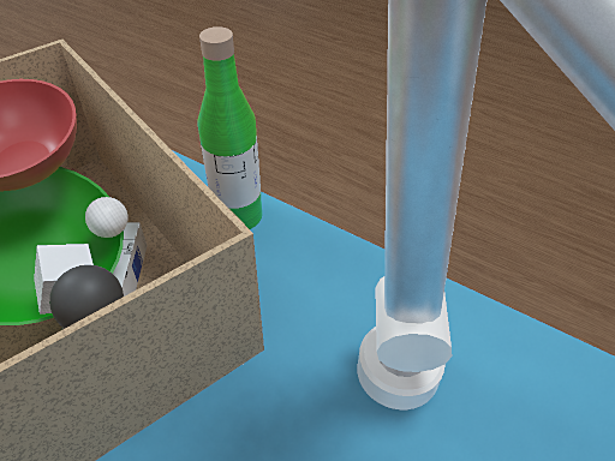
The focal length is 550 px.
Prompt: Is point (171,184) or point (424,177) the nearer one?
Response: point (424,177)

Prompt: Could you estimate how far the bowl near (4,135) is from the camera, in cm?
Response: 56.5

Prompt: Say the depth of the ball near (106,217). (Unit: cm)
Response: 51.4

Prompt: For my depth test, please say which of point (275,114) and point (237,190) is the farther object.
Response: point (275,114)

Prompt: Of point (155,120) and point (448,211), which sits deeper in the scene?
Response: point (155,120)

Prompt: Straight-line distance, point (171,184) to the bowl near (4,135), in cm?
Response: 20.4

